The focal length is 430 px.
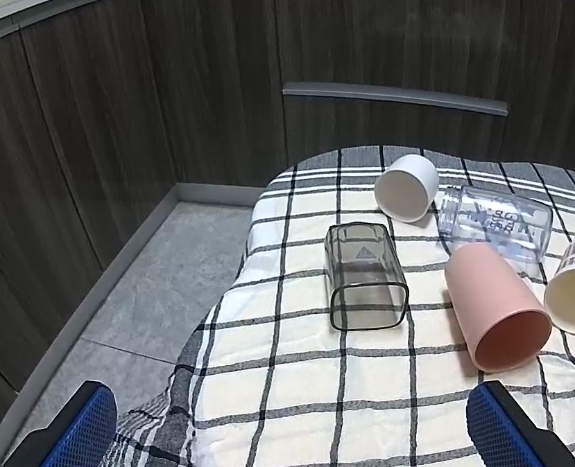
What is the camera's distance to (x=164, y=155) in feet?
4.210

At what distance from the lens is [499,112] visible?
960mm

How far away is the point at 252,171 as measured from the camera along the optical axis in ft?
4.234

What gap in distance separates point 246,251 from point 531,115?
2.859ft

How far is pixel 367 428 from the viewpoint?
0.293m

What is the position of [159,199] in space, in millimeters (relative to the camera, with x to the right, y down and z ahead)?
(-404, -112, 1307)

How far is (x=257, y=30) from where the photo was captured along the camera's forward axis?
1008 mm

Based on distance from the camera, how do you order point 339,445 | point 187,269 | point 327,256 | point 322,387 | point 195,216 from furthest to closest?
point 195,216 > point 187,269 > point 327,256 > point 322,387 > point 339,445

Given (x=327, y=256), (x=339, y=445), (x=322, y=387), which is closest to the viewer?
(x=339, y=445)

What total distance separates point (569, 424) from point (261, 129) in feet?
3.521

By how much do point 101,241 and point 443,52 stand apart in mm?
983

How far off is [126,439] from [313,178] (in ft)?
1.389

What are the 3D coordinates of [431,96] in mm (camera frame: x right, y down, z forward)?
(359, -350, 995)

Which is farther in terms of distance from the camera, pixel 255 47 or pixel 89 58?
pixel 255 47

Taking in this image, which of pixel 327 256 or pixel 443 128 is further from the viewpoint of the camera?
pixel 443 128

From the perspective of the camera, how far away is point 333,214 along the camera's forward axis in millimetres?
516

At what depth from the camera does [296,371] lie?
0.340 meters

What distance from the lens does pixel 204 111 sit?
3.926 feet

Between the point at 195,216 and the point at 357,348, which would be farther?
the point at 195,216

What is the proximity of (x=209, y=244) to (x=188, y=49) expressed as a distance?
0.578m

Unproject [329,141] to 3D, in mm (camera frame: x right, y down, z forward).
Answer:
(114, -254, 1153)

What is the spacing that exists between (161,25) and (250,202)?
622mm

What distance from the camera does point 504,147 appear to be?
1.014m
